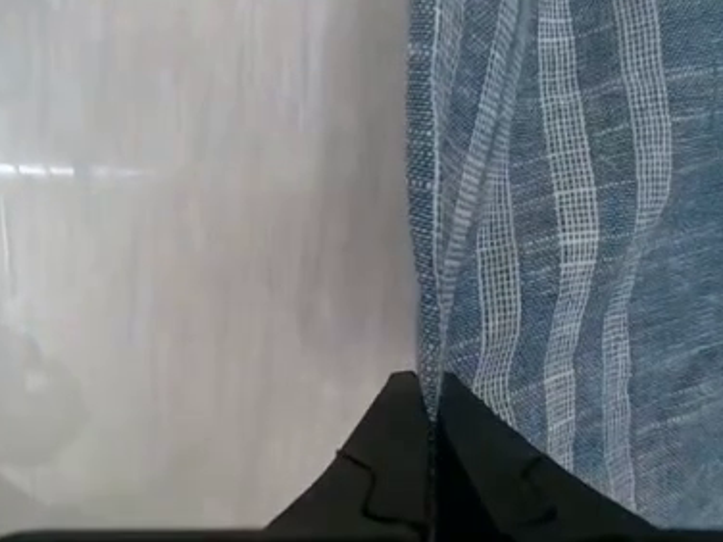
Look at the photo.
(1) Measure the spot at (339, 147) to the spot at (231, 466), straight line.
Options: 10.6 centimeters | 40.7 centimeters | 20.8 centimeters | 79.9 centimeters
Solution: 10.6 centimeters
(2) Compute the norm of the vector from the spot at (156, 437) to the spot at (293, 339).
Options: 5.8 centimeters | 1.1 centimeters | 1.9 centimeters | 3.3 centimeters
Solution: 5.8 centimeters
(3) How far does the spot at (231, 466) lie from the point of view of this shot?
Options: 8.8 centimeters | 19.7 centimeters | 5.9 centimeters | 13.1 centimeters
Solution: 19.7 centimeters
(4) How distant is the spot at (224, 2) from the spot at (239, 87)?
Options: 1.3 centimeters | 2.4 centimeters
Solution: 2.4 centimeters
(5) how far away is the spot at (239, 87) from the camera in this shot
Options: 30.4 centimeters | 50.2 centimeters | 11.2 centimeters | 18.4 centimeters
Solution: 18.4 centimeters
